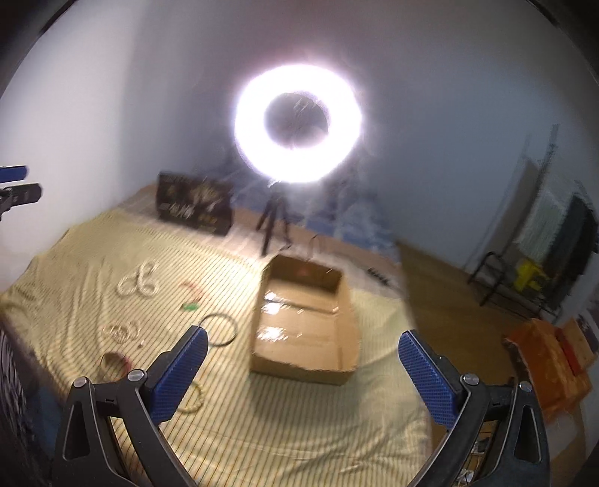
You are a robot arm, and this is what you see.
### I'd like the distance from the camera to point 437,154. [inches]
Around 57.3 in

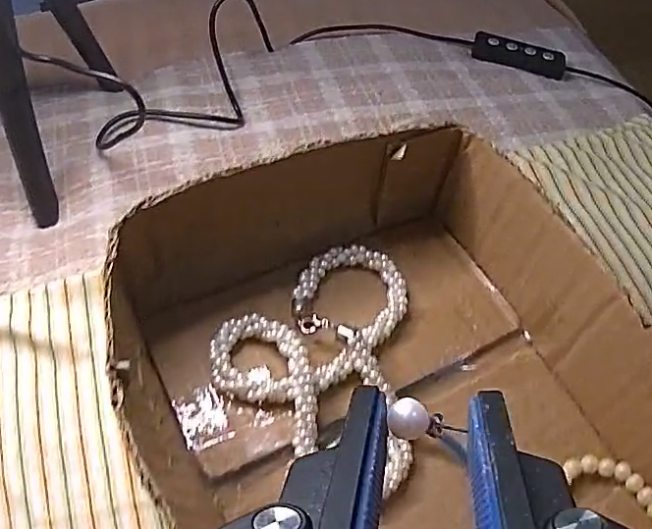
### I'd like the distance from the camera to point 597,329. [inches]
Around 9.0 in

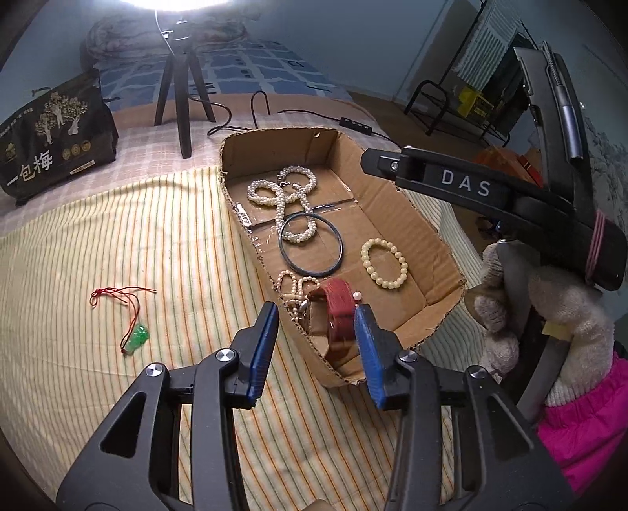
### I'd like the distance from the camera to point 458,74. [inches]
Around 48.2 in

